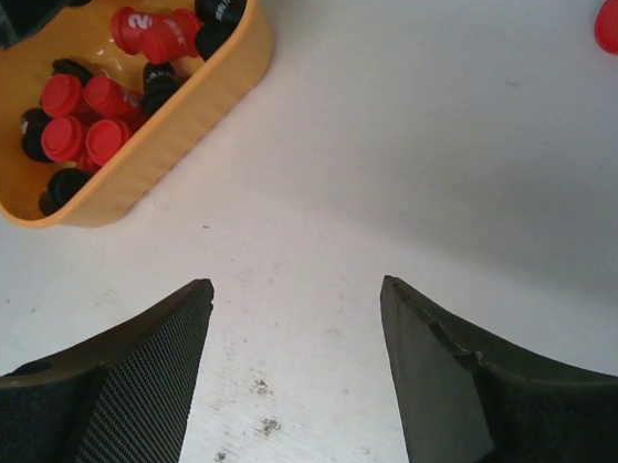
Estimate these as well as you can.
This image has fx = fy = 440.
Given the spot at (238, 376) and the spot at (543, 365), return the one closer to the camera.
The spot at (543, 365).
Given the spot at (324, 360) and the spot at (131, 302), return the one closer to the camera.
The spot at (324, 360).
What is the direct line distance between the spot at (238, 376) and the spot at (490, 139), in millimeters? A rough figure will do.
230 mm.
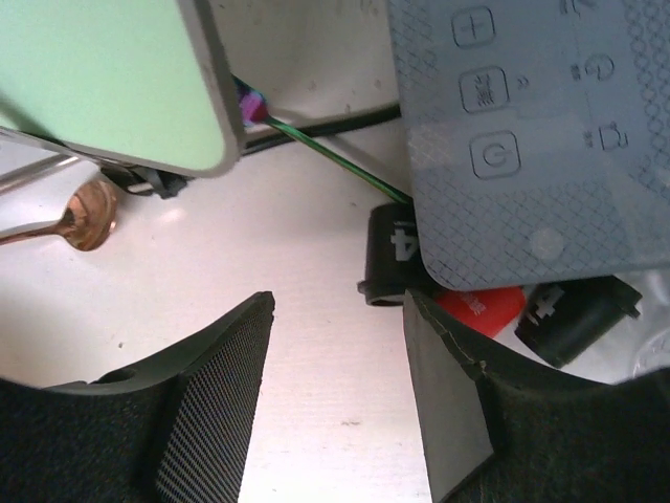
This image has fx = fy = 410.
Given the spot at (94, 100) and the spot at (152, 248), return the one closer to the camera.
The spot at (94, 100).
Given the spot at (404, 248) and the spot at (35, 214), return the one closer to the camera.
The spot at (404, 248).
What is the direct line distance between the spot at (94, 100) and the spot at (54, 90), in millimeters? A rough figure will do.
18 mm.
